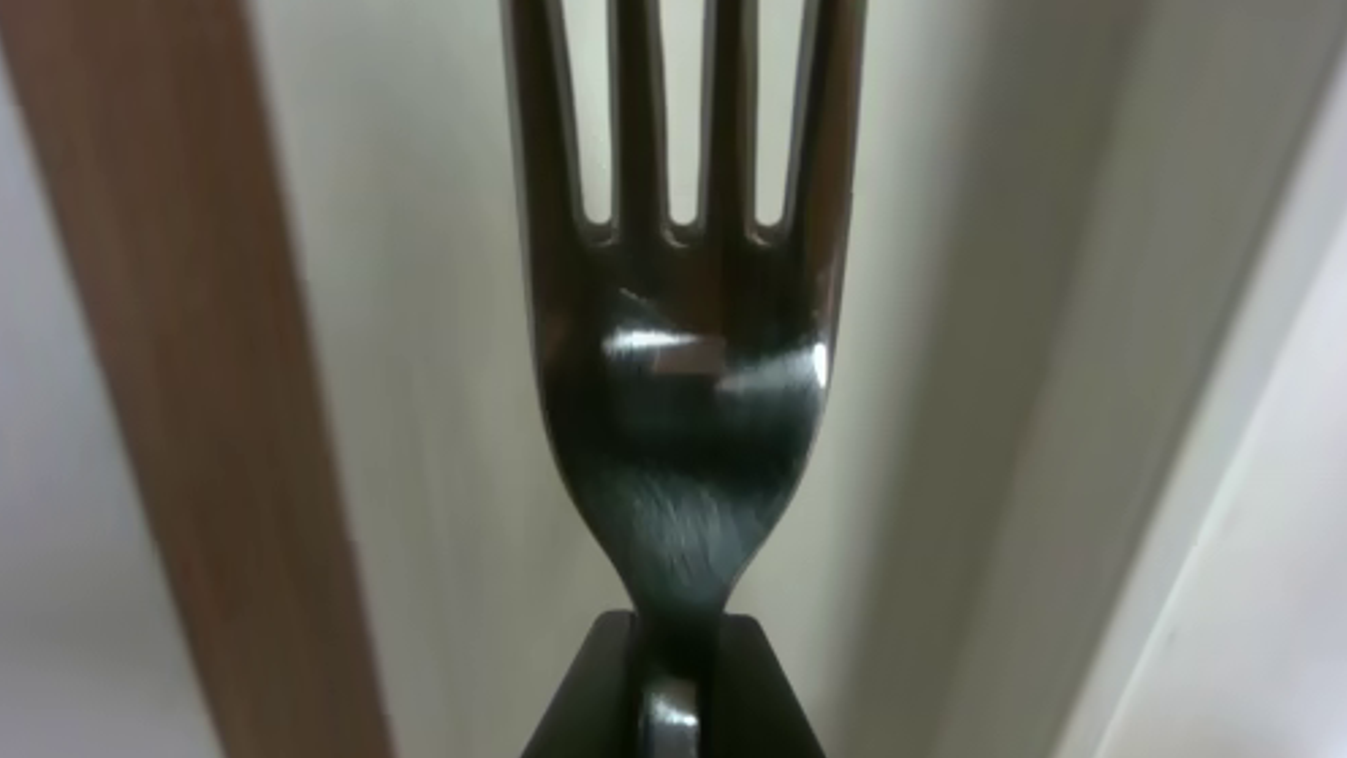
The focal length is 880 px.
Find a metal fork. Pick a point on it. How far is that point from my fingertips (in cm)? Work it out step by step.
Where the fingertips would meet: at (666, 654), depth ≈ 9.5 cm
Metal fork: at (685, 311), depth ≈ 8.0 cm
Forward = object depth - fingertip depth = 8.0 - 9.5 = -1.5 cm
Right of the fingertips ≈ 0.2 cm
Down from the fingertips ≈ -3.7 cm
Straight-line distance = √(forward² + right² + down²) = √((-1.5)² + 0.2² + (-3.7)²) = 4.0 cm
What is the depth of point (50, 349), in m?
0.264
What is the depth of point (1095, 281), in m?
0.132
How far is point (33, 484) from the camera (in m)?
0.272
